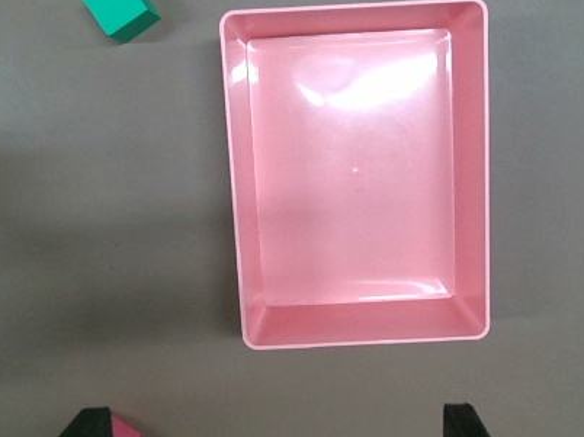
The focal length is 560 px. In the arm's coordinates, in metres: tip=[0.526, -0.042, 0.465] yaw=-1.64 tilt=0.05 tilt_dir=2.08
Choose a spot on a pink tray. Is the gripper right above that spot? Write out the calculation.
Pink tray: pixel (471, 177)
Where the gripper would land: (318, 202)
Offset right in the image: about 0.156 m
Offset up in the image: about 0.031 m
Image right, in the arm's axes = (cos(yaw), sin(yaw)) = (cos(-1.64), sin(-1.64)) = (-0.069, -0.998)
Image up, in the arm's axes = (-sin(yaw), cos(yaw)) = (0.998, -0.069)
Move = offset right * image right + offset up * image up = 0.156 * (-0.069, -0.998) + 0.031 * (0.998, -0.069) = (0.020, -0.158) m
Goal = tip + move = (0.526, -0.042) + (0.020, -0.158) = (0.546, -0.200) m
Length of the move = sqrt(0.020^2 + (-0.158)^2) = 0.159 m
Lined up (within 0.02 m)? 0.159 >= 0.02, so no
